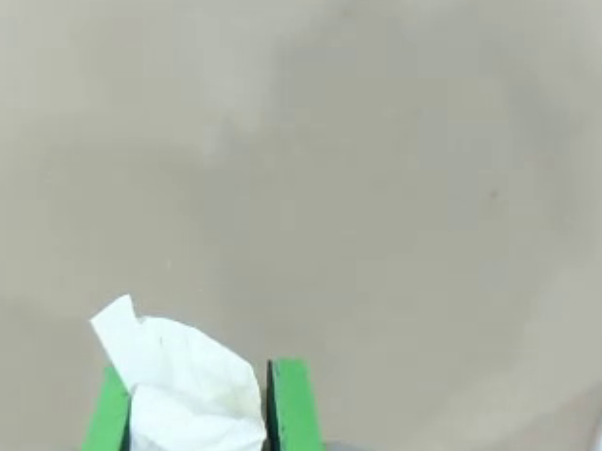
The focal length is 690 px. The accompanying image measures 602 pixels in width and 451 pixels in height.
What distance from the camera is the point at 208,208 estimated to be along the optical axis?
10.63 inches

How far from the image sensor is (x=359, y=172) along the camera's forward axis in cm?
26.1

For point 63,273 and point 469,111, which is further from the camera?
point 63,273

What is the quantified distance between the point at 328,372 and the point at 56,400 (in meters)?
0.13

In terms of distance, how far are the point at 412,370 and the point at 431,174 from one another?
87mm

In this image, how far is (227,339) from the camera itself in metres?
0.29

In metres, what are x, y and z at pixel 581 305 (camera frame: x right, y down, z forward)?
(0.119, 0.033, 0.275)

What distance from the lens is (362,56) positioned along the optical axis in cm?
24.6

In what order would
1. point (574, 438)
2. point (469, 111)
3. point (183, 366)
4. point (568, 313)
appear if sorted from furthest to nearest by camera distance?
point (574, 438), point (568, 313), point (469, 111), point (183, 366)

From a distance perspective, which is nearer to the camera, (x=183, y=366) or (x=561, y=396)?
(x=183, y=366)

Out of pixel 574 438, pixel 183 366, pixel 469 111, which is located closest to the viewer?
pixel 183 366

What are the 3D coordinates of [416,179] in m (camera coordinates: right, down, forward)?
(0.044, -0.017, 0.261)

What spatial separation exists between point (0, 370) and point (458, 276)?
215 mm

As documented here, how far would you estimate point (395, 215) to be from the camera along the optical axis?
267 mm

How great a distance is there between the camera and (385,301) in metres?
0.28

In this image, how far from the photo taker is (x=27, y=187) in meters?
0.27

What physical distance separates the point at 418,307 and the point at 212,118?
11.2 centimetres

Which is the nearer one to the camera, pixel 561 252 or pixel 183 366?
pixel 183 366

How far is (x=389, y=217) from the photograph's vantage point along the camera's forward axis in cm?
26.7

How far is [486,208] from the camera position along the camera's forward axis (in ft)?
0.86

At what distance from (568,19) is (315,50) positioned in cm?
9.5

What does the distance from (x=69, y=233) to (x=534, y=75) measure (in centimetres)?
19.5

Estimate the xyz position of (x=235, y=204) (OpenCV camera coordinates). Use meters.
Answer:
(-0.025, -0.008, 0.269)
